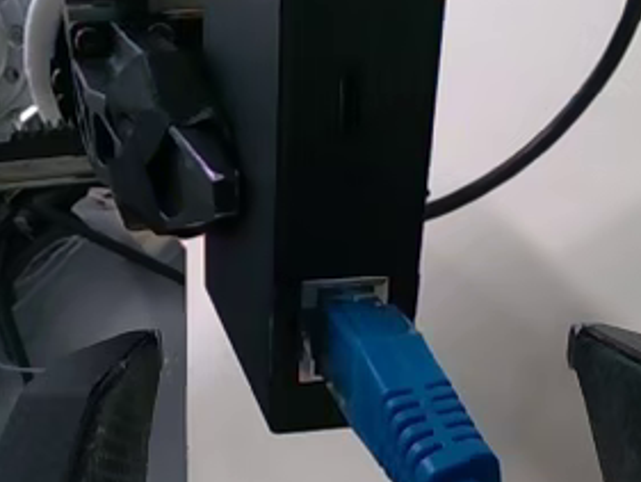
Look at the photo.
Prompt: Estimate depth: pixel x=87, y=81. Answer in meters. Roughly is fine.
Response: 0.17 m from the camera.

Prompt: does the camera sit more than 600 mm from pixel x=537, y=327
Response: no

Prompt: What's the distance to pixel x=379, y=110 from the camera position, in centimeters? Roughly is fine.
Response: It's roughly 12 cm from the lens.

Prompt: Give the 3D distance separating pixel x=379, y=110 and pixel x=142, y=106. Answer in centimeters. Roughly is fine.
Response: Estimated: 5 cm.

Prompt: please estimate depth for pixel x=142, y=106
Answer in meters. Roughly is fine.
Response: 0.15 m, roughly.

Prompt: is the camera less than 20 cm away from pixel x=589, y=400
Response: yes

